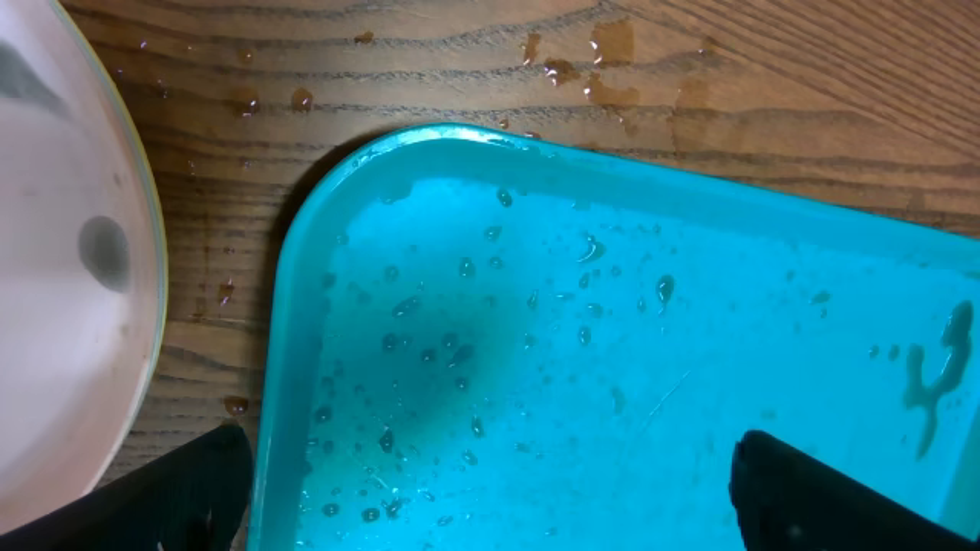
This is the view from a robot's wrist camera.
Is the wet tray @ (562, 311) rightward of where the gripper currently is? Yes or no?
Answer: yes
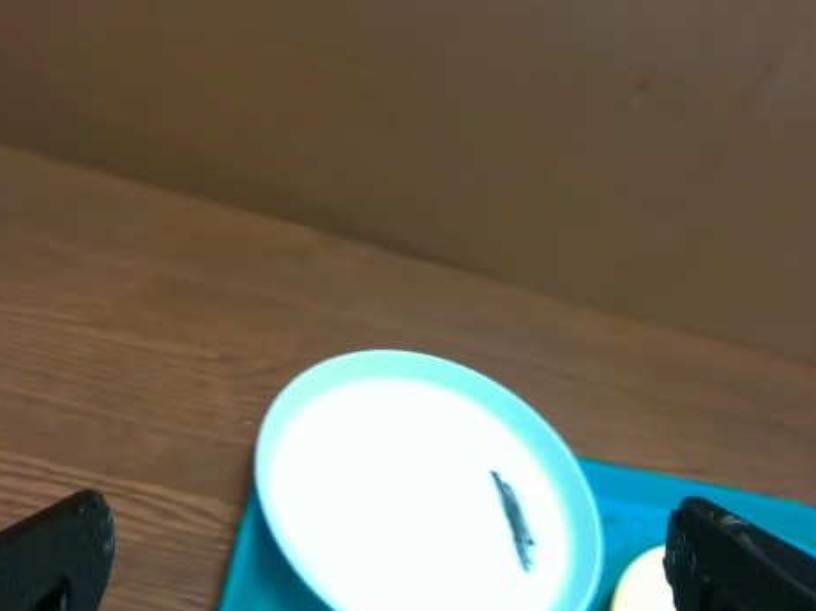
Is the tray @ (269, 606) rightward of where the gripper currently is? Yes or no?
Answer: no
